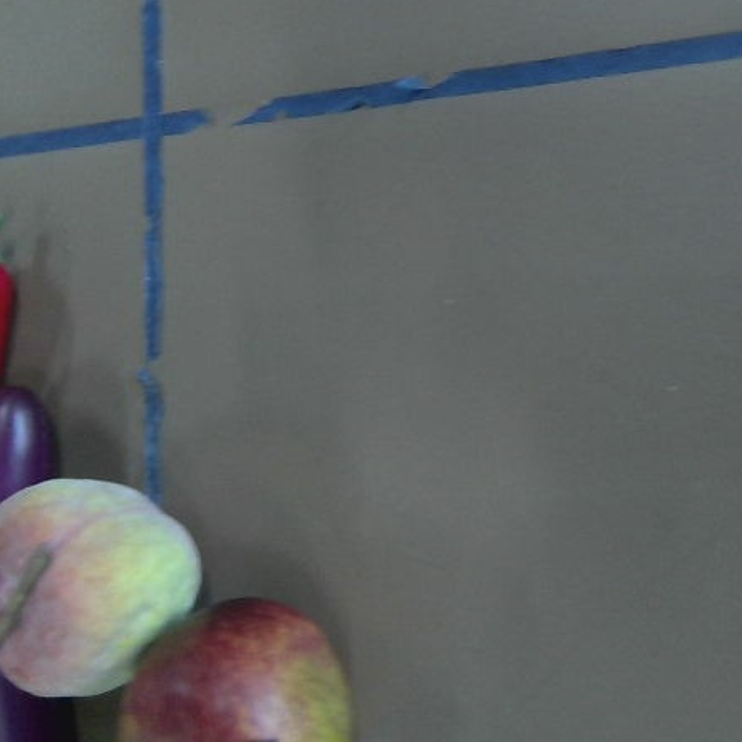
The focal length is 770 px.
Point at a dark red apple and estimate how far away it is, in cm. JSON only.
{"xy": [247, 670], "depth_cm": 25.6}
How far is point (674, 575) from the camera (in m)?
0.277
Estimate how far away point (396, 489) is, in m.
0.306
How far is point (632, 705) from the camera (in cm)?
27.7
